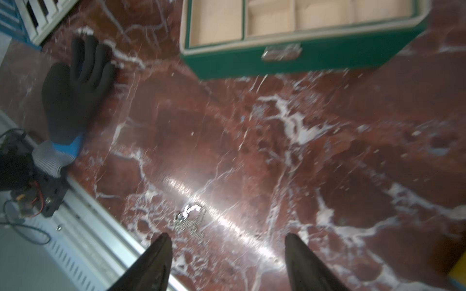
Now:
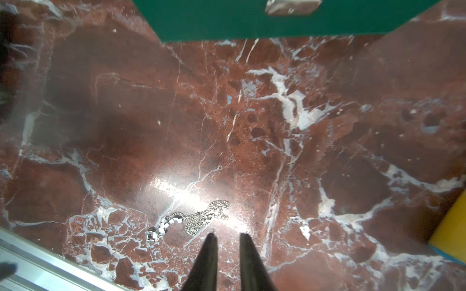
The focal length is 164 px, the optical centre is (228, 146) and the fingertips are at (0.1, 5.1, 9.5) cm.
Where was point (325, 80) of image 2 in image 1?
[322, 104]
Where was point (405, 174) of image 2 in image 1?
[412, 194]
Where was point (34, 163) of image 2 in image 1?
[116, 156]
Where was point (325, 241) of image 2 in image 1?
[324, 250]
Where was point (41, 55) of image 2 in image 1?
[131, 90]
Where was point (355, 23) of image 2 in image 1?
[345, 59]
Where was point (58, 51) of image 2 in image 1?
[140, 87]
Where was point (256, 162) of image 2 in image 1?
[261, 168]
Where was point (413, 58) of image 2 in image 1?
[411, 85]
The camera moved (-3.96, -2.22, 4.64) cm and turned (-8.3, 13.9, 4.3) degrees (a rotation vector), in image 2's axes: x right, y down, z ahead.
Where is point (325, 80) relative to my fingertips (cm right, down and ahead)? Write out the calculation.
Match in image 1: (322, 104)
Lens distortion: small
With the camera's turn undone = (322, 104) rotated by (8.3, -13.9, -4.3) degrees = (274, 78)
Shift in x = 274 − 325 = -51 px
Pixels from centre = 274 − 228 = 46 px
Depth = (focal length × move right − pixels from centre × move ahead) / shift = (164 × (-3.96) − 46 × 4.64) / (-51) = (-649.44 − 213.44) / (-51) = -862.88 / (-51) = 16.9 cm
Right of the camera ≈ 10.1 cm
Down from the camera ≈ -6.4 cm
Offset = (right, down, depth) − fingertips = (10.1, -6.4, 16.9) − (0.1, 5.1, 9.5) = (10.0, -11.5, 7.4) cm
Between the fingers? no
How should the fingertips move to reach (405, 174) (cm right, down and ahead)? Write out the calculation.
Match in image 1: (412, 194)
Lens distortion: small
With the camera's turn undone = (412, 194) rotated by (8.3, -13.9, -4.3) degrees = (339, 153)
Shift in x = 339 − 405 = -66 px
Pixels from centre = 339 − 228 = 111 px
Depth = (focal length × move right − pixels from centre × move ahead) / shift = (164 × (-3.96) − 111 × 4.64) / (-66) = (-649.44 − 515.04) / (-66) = -1164.48 / (-66) = 17.6 cm
Right of the camera ≈ 19.2 cm
Down from the camera ≈ 2.8 cm
Offset = (right, down, depth) − fingertips = (19.2, 2.8, 17.6) − (0.1, 5.1, 9.5) = (19.1, -2.3, 8.1) cm
Between the fingers? no
